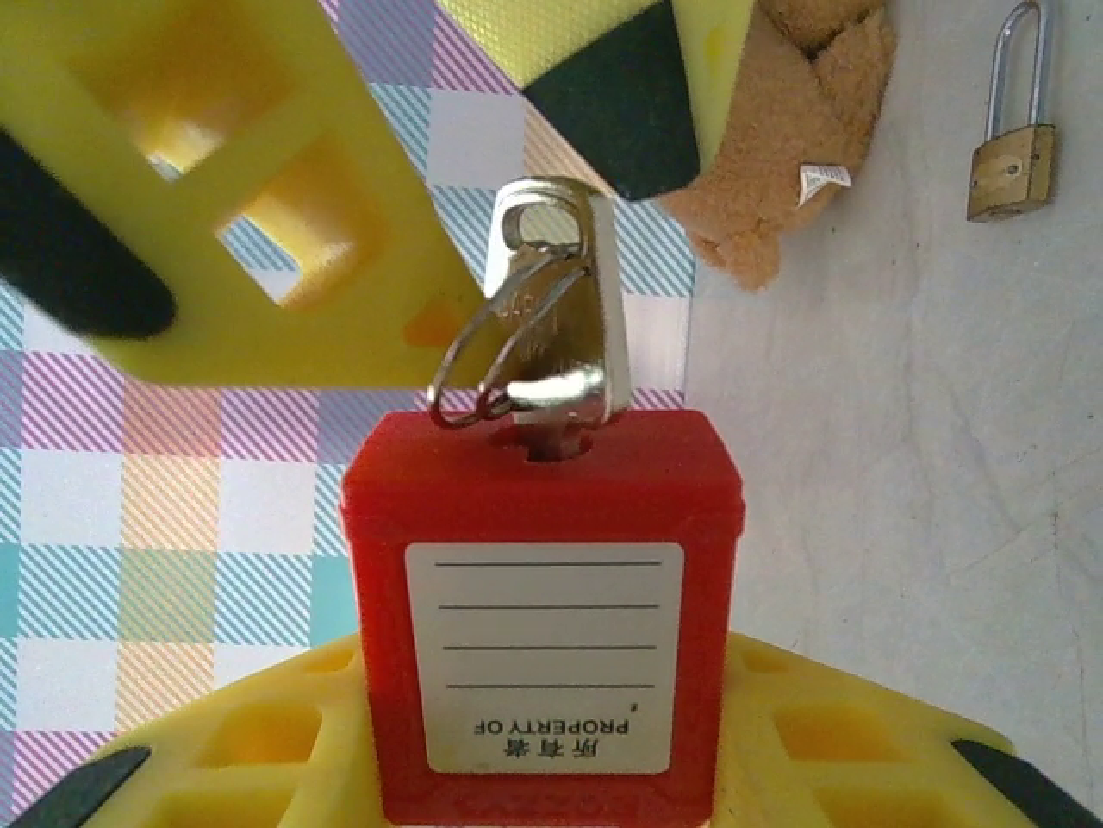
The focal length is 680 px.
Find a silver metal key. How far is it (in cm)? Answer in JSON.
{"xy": [560, 311], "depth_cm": 6.3}
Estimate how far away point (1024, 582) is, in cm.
22.6
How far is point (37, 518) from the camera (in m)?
0.619
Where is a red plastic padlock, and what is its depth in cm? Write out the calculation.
Position in the image: (543, 520)
Opposite edges: (359, 618), (728, 618)
Apparent span = 728 − 359 = 369 px
Physical span ≈ 3.6 cm
Distance = focal length × physical span ÷ apparent span = 680 × 3.6 ÷ 369 = 6.6 cm
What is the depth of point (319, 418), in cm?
62.9
